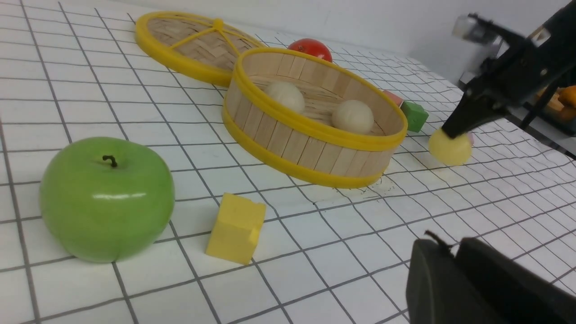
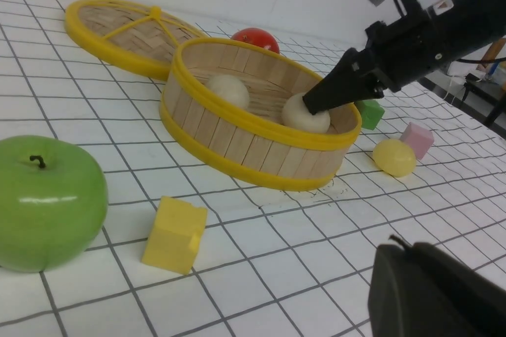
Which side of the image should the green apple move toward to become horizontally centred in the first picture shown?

Right.

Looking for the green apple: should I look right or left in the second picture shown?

Left.

